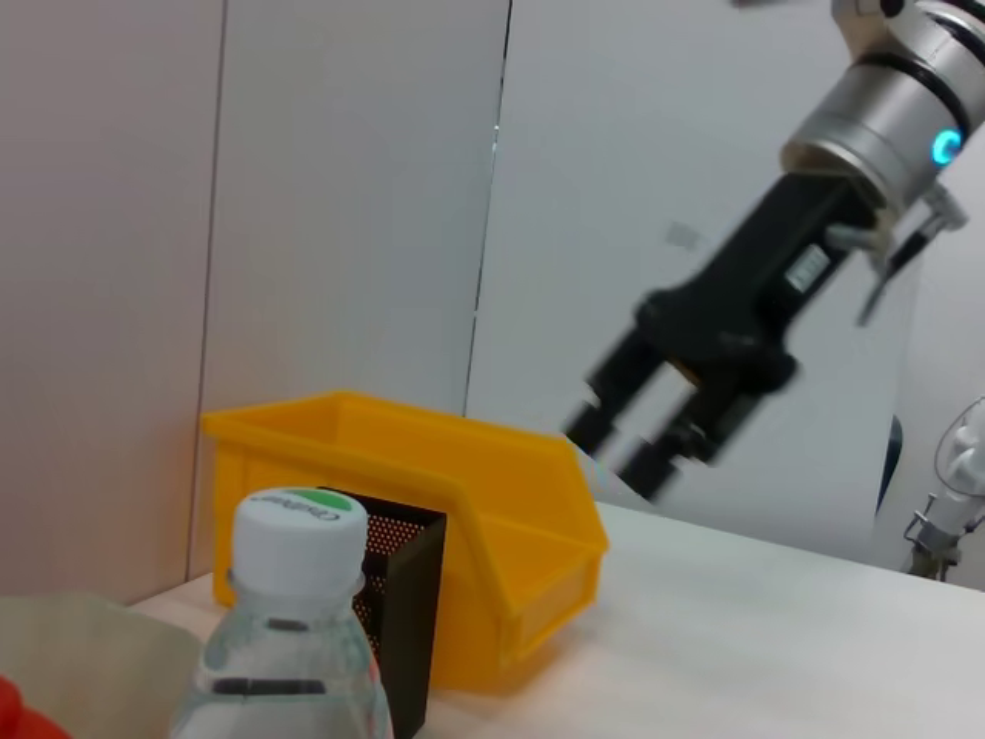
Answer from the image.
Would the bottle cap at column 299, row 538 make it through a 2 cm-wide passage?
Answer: nope
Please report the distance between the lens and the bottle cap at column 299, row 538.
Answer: That's 8.4 in.
